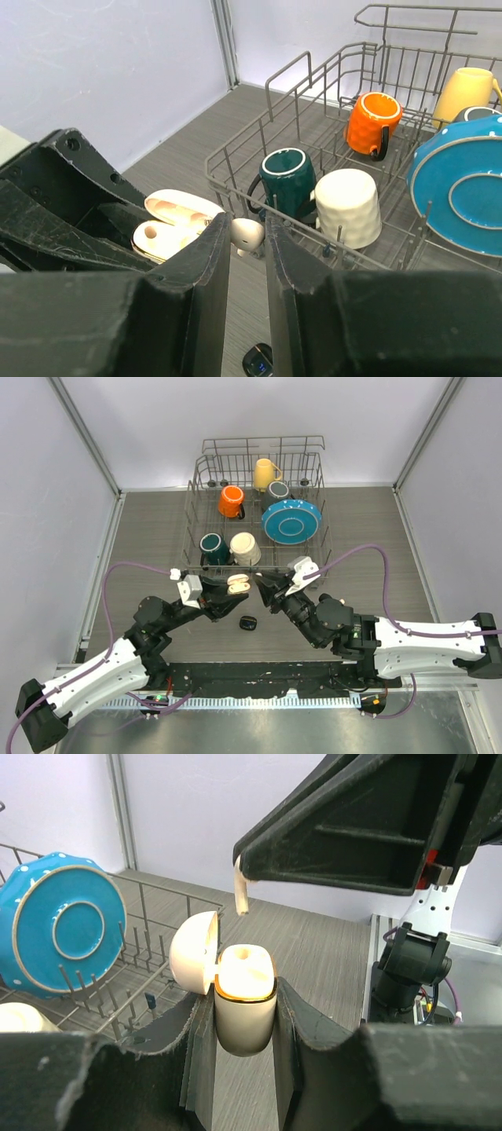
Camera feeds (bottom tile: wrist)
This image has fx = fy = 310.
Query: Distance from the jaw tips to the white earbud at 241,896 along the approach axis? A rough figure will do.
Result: About 3cm.
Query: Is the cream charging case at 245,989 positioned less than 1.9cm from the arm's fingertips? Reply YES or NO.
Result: NO
